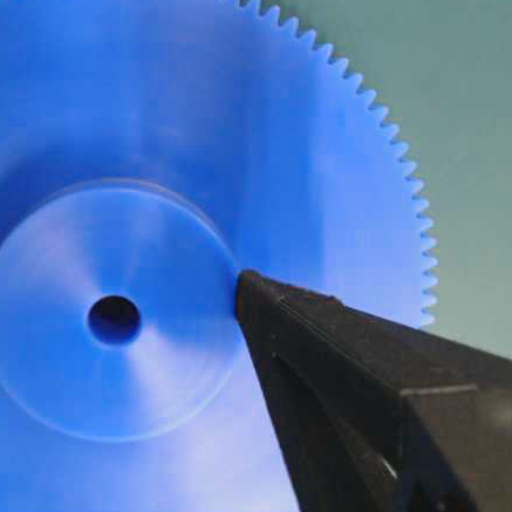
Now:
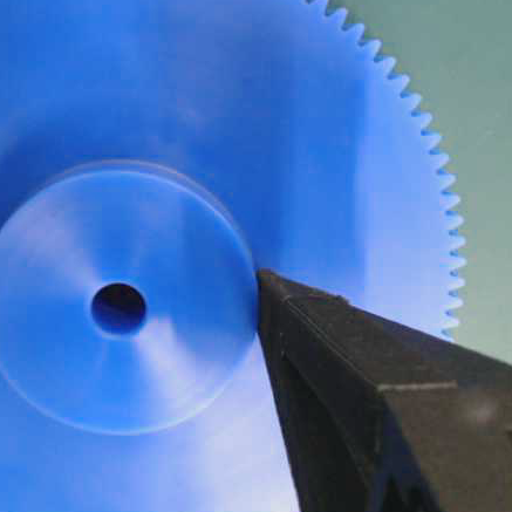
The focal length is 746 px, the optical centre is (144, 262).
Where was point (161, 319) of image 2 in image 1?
[154, 329]
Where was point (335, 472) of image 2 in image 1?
on the gripper
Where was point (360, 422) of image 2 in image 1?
on the gripper
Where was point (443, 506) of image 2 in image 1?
on the gripper
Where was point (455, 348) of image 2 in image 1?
on the gripper
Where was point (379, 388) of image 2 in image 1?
on the gripper
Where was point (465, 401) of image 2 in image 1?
on the gripper
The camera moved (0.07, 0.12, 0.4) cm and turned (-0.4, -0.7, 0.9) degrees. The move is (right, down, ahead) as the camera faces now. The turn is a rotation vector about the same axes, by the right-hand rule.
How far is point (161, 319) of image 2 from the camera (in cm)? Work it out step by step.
In image 1: (154, 329)
Lens distortion: small
With the camera's turn undone = (154, 329) rotated by (0.4, 0.7, -0.9) degrees = (164, 324)
Parallax in y = 324 - 319 = 5 px, too small to triangulate
Estimated depth: about 16.3 cm
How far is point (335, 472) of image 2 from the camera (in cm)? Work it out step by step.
In image 1: it moves with the camera, so can't triangulate
Estimated depth: about 12.3 cm
